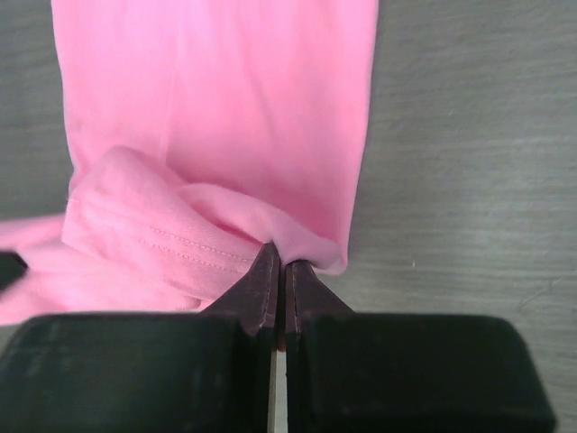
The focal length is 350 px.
> What's the distance to the point at 235,292 from the camera position?
3.7 inches
> Which of these is closer to the viewer: the point at 361,68 or the point at 46,147?
The point at 361,68
> I want to know how far the point at 452,65 is from the point at 361,68.
1.8 inches
> Estimate how far from the lens the point at 179,95 is.
8.6 inches
> Give an estimate of the distance between the point at 412,95 and the point at 46,147.
10.2 inches
